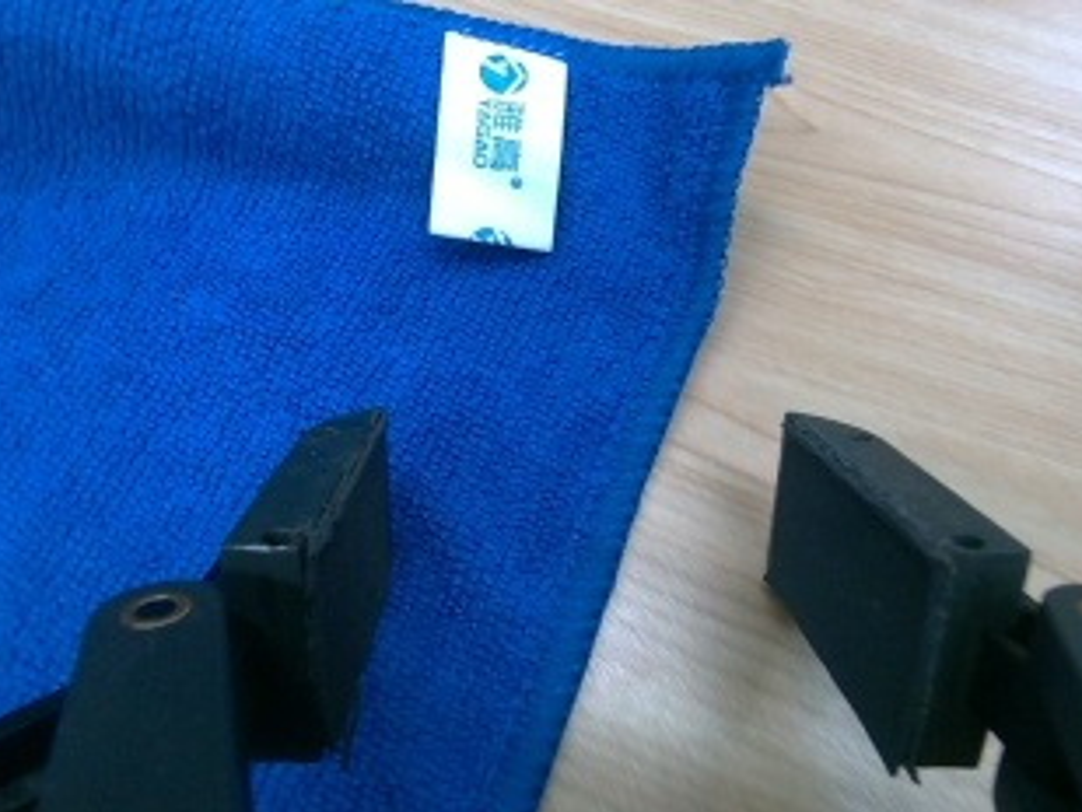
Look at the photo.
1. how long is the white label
1.3 in.
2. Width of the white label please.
0.8 in.
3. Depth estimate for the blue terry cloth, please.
4.8 in.
